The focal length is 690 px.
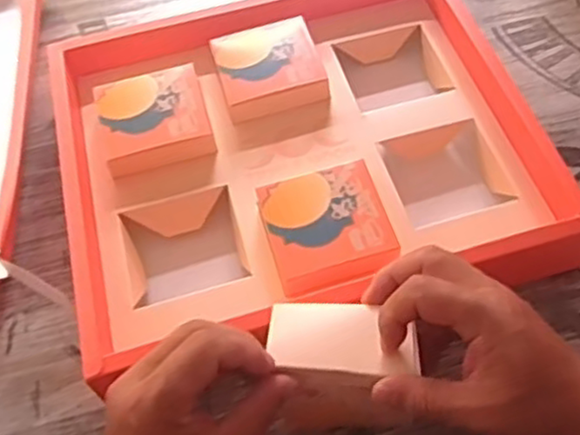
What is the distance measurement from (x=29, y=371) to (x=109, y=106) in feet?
0.715

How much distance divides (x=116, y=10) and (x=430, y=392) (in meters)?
0.535

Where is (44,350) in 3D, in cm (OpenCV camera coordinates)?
(-18.0, 9.7, 52.5)

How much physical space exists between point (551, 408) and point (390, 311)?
3.86 inches

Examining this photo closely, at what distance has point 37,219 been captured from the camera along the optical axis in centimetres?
59.3

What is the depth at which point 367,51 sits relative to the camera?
650mm

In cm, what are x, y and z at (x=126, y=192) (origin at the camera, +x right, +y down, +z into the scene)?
(-12.8, -2.0, 55.7)

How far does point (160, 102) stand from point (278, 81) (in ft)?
0.324

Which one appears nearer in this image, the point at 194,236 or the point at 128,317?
the point at 128,317

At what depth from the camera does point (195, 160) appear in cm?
56.9

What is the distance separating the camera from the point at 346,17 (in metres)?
0.648

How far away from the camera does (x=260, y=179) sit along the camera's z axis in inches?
21.84

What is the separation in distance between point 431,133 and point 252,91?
0.516ft

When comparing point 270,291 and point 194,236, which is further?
point 194,236

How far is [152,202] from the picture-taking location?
0.556 meters

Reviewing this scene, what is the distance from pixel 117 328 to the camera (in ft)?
1.615

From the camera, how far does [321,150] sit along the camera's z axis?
565 millimetres

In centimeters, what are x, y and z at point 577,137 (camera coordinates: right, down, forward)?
(25.0, -7.0, 58.6)

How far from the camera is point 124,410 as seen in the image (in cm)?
35.3

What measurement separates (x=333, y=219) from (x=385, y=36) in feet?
0.769
